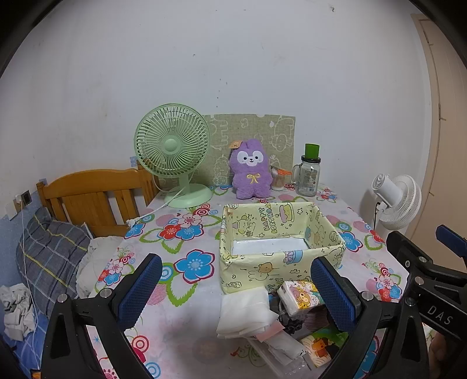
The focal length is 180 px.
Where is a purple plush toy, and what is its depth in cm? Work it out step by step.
Location: (248, 163)
Edges: (233, 172), (268, 166)
Size in the image = √((268 - 233)² + (172 - 166)²) = 36 px
Actual size ≈ 12.5 cm
Depth = focal length · actual size / size in the image = 180 · 12.5 / 36 = 62.5 cm
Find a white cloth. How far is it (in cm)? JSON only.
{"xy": [247, 315], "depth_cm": 19.5}
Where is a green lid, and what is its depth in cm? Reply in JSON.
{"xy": [312, 150], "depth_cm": 55.7}
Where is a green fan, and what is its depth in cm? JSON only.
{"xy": [172, 137], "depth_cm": 42.5}
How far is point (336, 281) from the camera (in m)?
0.08
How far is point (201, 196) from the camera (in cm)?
59.5
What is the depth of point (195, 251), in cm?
38.6
